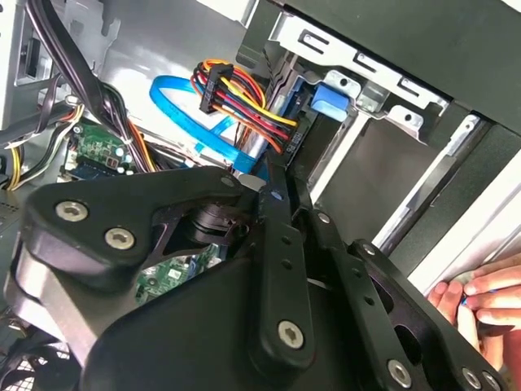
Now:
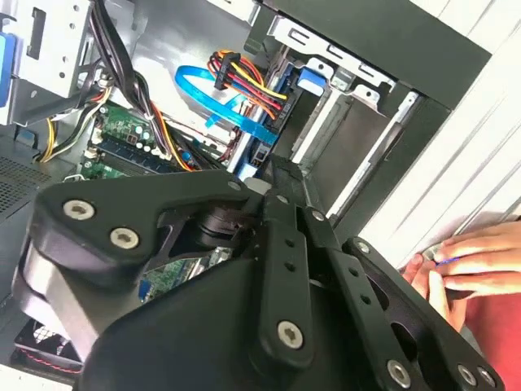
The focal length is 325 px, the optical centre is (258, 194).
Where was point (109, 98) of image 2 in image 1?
[84, 116]
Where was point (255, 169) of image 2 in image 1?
hidden
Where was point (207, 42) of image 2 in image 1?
[197, 48]
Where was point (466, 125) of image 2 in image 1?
hidden
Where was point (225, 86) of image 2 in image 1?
[214, 108]
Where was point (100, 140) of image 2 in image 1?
[74, 165]
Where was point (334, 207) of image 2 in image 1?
hidden
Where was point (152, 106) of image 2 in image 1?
[130, 127]
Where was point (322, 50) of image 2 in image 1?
[347, 61]
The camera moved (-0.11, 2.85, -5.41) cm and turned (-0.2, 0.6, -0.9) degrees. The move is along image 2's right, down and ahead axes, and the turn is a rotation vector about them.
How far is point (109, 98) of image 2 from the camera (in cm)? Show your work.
Same point in image 1: (84, 116)
Lens distortion: small
Without the rotation = (84, 116) rotated by (0.2, -0.6, 0.9) degrees = (81, 112)
Parallax in x = 81 − 109 = -28 px
Pixels from centre = 81 − 258 = -177 px
Depth = (focal length × move right − pixels from centre × move ahead) / parallax = (325 × (-0.11) − (-177) × (-5.41)) / (-28) = (-35.75 − 957.57) / (-28) = -993.32 / (-28) = 35.5 cm
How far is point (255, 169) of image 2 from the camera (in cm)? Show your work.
Same point in image 1: hidden, so can't triangulate
Depth ≈ 23.2 cm
